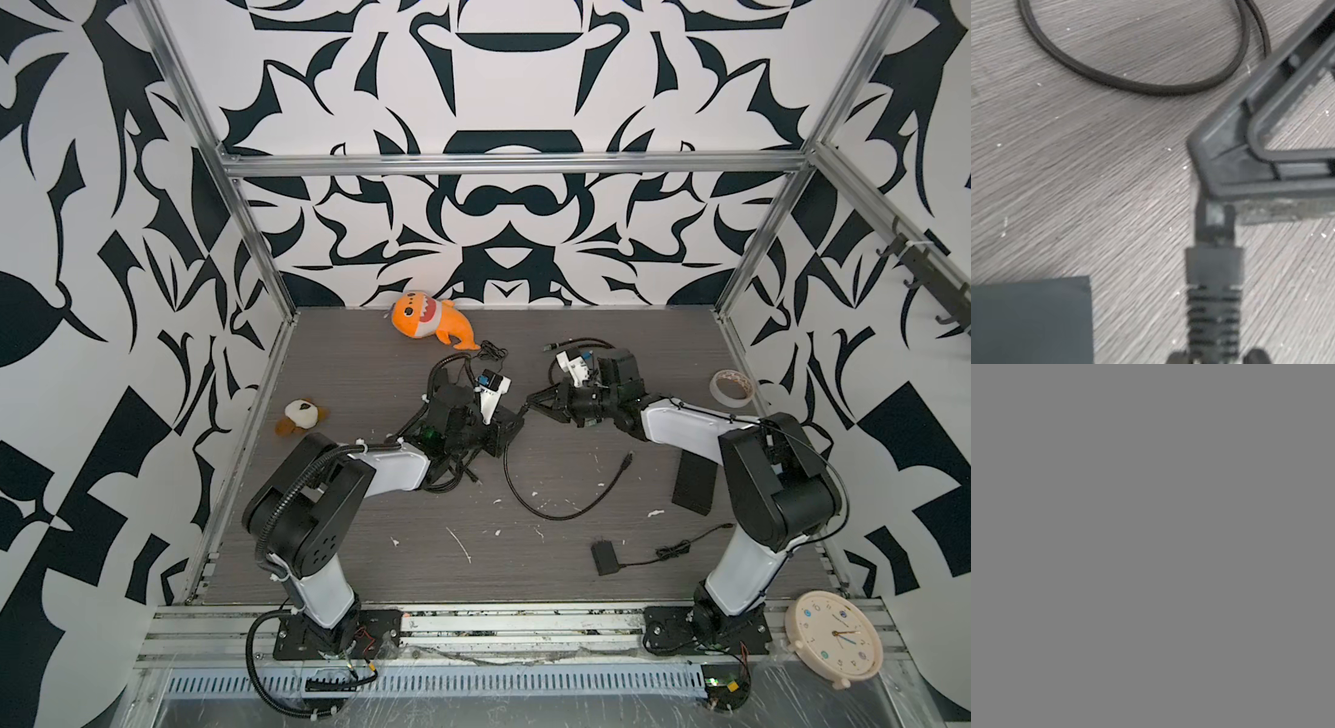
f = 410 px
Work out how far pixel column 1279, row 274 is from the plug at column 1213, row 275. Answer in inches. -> 6.2 inches
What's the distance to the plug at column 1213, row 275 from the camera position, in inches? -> 3.6 inches
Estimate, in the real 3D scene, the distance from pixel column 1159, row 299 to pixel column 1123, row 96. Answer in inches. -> 4.7 inches
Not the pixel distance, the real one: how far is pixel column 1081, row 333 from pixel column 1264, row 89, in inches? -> 4.7 inches
